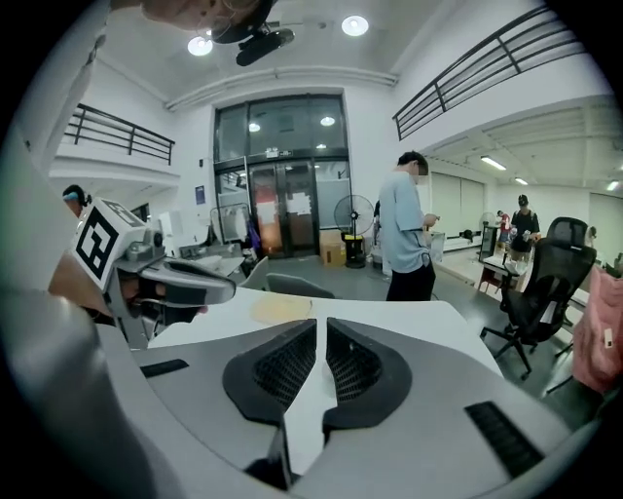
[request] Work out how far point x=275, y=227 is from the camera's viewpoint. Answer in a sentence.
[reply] Point x=275, y=227 appears at a camera distance of 3.81 m.
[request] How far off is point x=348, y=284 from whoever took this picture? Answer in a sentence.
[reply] From the lens, point x=348, y=284 is about 2.45 m away.
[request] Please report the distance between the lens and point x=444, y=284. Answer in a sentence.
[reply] The scene depth at point x=444, y=284 is 2.02 m.
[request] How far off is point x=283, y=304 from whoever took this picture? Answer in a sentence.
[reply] Point x=283, y=304 has a depth from the camera of 0.61 m.
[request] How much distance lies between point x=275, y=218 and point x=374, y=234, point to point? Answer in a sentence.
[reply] The distance from point x=275, y=218 to point x=374, y=234 is 2.50 m.
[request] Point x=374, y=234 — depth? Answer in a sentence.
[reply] From the viewpoint of this photo, point x=374, y=234 is 3.17 m away.
